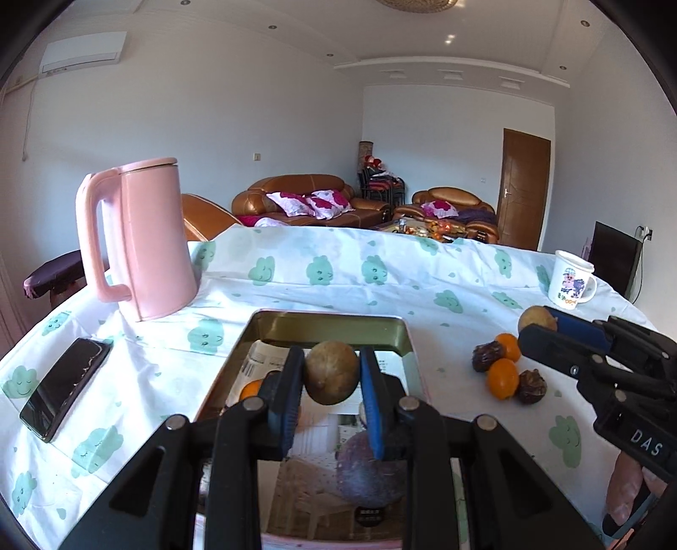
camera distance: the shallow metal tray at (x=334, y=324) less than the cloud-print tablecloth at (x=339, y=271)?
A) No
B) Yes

B

